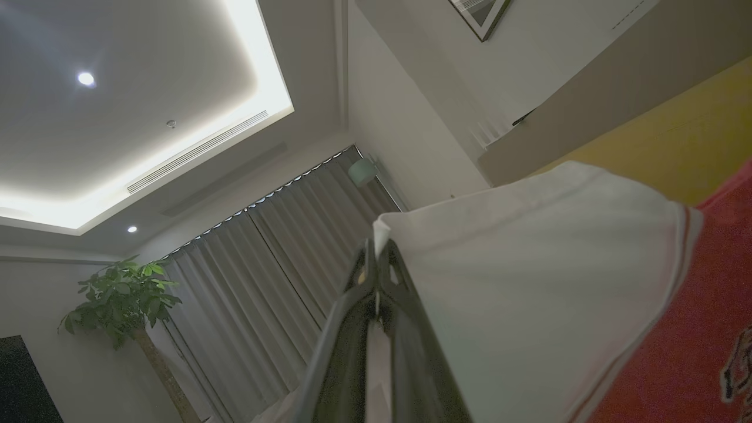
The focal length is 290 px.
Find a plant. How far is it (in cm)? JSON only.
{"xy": [129, 300], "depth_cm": 230.1}
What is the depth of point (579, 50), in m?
1.099
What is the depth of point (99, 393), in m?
1.946
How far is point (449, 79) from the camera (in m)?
1.736
